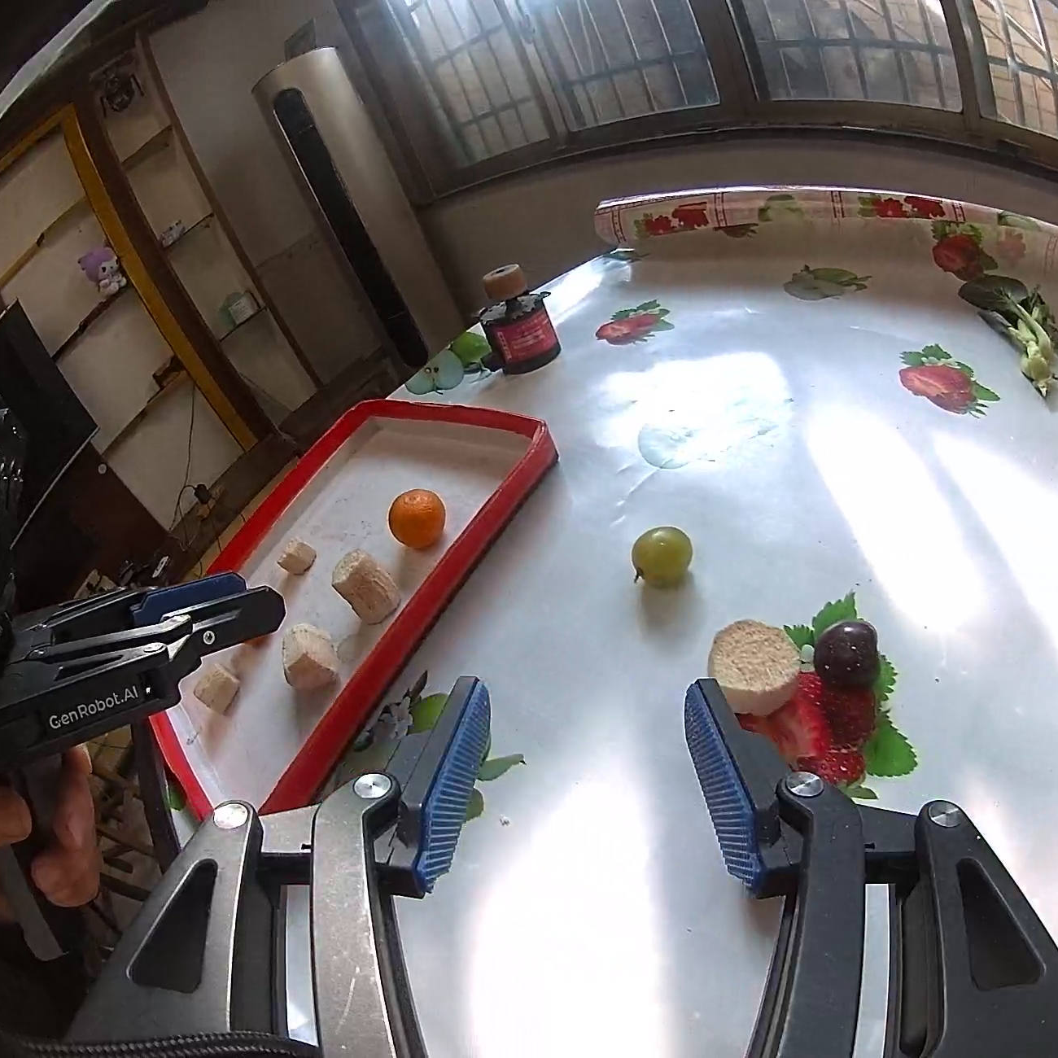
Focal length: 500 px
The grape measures 0.028 meters across.
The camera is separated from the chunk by 0.161 meters.
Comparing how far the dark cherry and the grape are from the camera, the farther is the grape.
